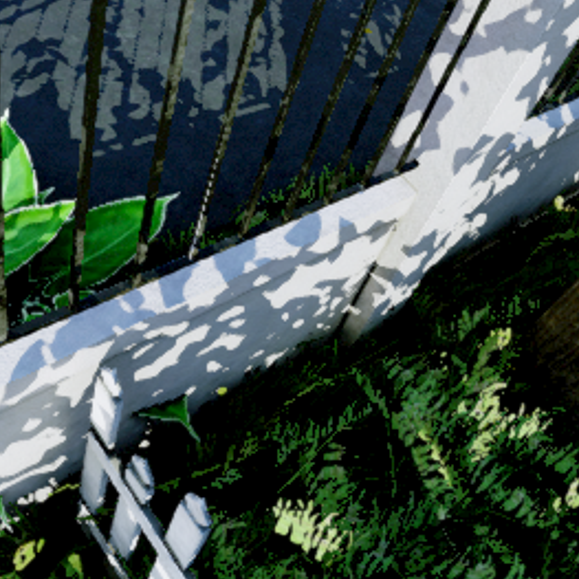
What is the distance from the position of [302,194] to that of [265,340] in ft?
4.86

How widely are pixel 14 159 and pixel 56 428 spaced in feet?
4.55

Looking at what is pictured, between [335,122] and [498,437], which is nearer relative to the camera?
[498,437]

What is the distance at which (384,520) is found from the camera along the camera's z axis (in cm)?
319

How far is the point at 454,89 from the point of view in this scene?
2608mm

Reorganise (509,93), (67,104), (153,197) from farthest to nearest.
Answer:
(67,104) → (509,93) → (153,197)

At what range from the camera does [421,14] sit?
254 inches

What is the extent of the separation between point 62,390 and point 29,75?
295 cm

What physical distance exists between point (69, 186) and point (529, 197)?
9.28 feet

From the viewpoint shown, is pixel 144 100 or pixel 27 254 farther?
pixel 144 100

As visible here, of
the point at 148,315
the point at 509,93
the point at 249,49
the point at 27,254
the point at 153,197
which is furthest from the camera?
the point at 27,254

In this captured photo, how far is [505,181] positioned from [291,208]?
5.95 feet

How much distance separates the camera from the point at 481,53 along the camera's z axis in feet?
8.05

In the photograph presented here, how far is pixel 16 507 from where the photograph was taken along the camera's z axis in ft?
9.05

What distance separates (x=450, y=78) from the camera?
260cm

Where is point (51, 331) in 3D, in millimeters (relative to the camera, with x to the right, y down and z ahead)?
(-686, 107, 2152)

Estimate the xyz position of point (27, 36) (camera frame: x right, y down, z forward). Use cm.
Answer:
(-174, -173, 476)

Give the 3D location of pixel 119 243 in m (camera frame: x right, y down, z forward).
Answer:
(-0.76, -0.23, 3.29)

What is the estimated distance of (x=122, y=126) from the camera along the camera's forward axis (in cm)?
449

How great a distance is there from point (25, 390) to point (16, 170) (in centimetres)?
145

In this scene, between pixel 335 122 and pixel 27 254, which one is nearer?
pixel 27 254

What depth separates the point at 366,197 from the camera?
286 cm

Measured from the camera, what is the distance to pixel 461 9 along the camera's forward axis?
244cm
